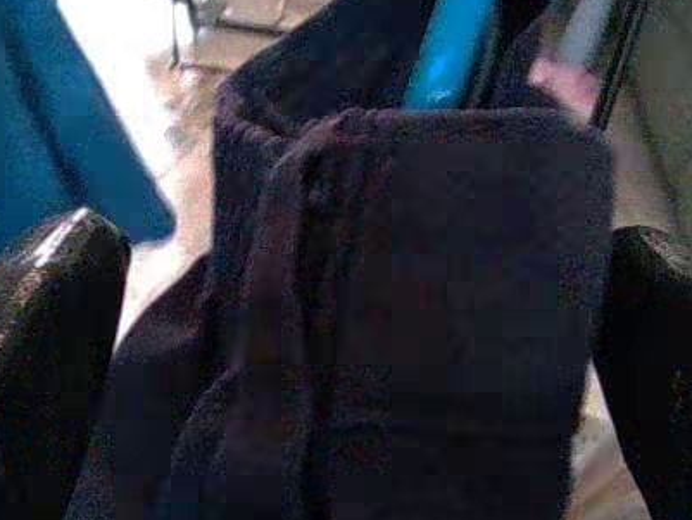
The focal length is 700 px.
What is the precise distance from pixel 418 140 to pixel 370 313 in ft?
0.070

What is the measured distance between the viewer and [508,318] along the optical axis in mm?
86

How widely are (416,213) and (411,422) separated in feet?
0.084

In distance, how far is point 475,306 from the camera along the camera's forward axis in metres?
0.086

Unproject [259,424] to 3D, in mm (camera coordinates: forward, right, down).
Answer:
(86, -11, 20)

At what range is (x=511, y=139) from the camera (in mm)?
83

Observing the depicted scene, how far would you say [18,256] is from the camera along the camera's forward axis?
0.077m

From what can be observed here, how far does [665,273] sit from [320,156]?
0.141 feet

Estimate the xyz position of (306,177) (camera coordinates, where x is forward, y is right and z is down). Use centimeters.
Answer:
(8.2, -0.5, -1.0)

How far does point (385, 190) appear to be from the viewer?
8.4 cm

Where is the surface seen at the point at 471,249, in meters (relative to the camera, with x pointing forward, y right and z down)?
(0.085, 0.015, -0.001)

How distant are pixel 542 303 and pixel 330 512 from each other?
36mm

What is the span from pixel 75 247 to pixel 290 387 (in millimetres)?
31

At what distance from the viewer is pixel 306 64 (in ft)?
0.379

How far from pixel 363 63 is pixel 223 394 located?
0.060m

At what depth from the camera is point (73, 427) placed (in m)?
0.081

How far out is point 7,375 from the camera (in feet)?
0.204

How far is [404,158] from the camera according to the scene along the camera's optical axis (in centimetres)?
8.3
